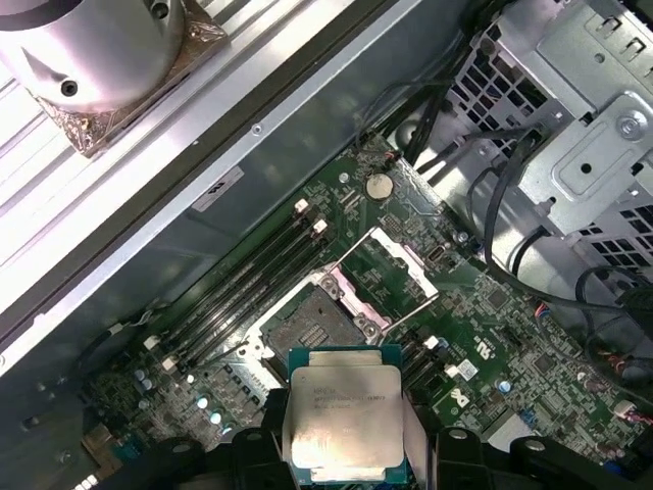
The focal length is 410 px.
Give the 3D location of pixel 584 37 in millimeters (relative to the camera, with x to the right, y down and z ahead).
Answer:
(151, -123, 232)

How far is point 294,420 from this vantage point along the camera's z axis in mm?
153

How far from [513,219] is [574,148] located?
0.328ft

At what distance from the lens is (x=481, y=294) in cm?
30.4

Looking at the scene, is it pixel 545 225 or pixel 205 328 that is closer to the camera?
pixel 545 225

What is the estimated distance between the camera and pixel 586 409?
29.6 cm

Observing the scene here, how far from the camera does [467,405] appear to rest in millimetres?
298

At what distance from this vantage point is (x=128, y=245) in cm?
16.1

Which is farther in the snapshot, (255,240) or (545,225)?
(255,240)

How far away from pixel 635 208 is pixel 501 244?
0.302 ft

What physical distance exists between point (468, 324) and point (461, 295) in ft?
0.072

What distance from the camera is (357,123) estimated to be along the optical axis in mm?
290

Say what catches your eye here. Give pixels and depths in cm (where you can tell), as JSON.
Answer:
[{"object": "thin locking lever", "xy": [408, 314]}, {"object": "cpu cover", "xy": [390, 267], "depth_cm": 30.6}]

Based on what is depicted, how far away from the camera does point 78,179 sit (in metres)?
0.340

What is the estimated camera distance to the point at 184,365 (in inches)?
11.58

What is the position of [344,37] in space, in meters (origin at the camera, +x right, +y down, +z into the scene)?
(0.008, -0.087, 0.165)

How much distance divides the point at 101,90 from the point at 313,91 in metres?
0.232

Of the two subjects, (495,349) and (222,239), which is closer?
(222,239)
